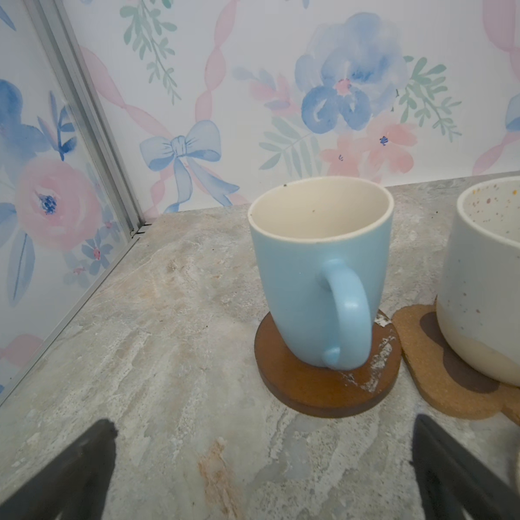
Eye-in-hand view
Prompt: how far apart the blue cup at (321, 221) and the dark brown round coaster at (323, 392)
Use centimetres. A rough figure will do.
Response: 11 cm.

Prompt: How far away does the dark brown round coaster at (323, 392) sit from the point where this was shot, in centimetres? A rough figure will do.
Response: 19 cm.

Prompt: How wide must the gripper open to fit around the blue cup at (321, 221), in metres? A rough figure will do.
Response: 0.07 m.

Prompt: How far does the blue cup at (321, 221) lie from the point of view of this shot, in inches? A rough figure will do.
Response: 8 in.

